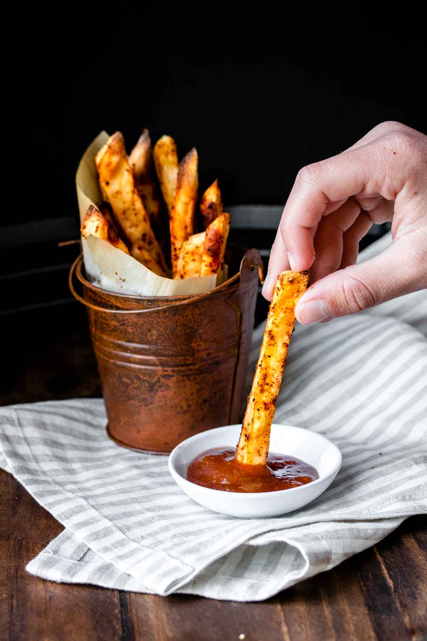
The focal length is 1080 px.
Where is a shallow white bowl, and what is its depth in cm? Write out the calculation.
Position in the image: (261, 499)
Opposite edges: (173, 475), (341, 466)
Span in pixels = √((341 − 173)² + (475 − 466)²) = 168 px
Physical span ≈ 8.2 cm
Depth = focal length × physical span / span in pixels = 1080 × 8.2 / 168 = 52.7 cm
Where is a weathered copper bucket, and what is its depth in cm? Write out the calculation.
Position in the image: (173, 355)
Opposite edges: (107, 430), (259, 255)
Span in pixels = √((259 − 107)² + (430 − 255)²) = 232 px
Physical span ≈ 12.6 cm
Depth = focal length × physical span / span in pixels = 1080 × 12.6 / 232 = 58.7 cm
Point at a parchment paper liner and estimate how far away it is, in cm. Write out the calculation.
Position in the image: (115, 259)
Opposite edges: (75, 175), (161, 295)
Span in pixels = √((161 − 75)² + (295 − 175)²) = 148 px
Physical span ≈ 7.8 cm
Depth = focal length × physical span / span in pixels = 1080 × 7.8 / 148 = 56.9 cm
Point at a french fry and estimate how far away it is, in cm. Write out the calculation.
Position in the image: (270, 369)
Opposite edges: (247, 463), (291, 271)
Span in pixels = √((291 − 247)² + (463 − 271)²) = 197 px
Physical span ≈ 9.4 cm
Depth = focal length × physical span / span in pixels = 1080 × 9.4 / 197 = 51.5 cm
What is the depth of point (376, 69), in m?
0.712
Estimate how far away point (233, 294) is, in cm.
57.6
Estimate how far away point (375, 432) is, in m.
0.598
